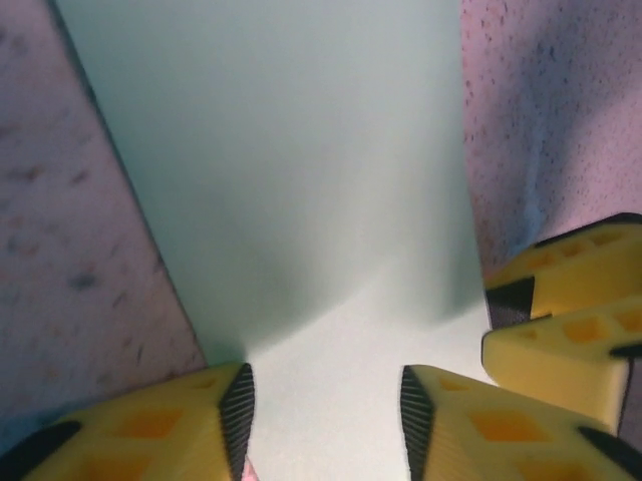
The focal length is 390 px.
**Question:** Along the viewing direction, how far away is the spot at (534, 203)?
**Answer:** 17.4 centimetres.

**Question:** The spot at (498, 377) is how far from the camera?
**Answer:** 12.3 centimetres.

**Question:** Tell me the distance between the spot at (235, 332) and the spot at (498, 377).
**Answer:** 8.6 centimetres.

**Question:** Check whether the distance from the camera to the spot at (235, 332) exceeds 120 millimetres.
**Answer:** No.

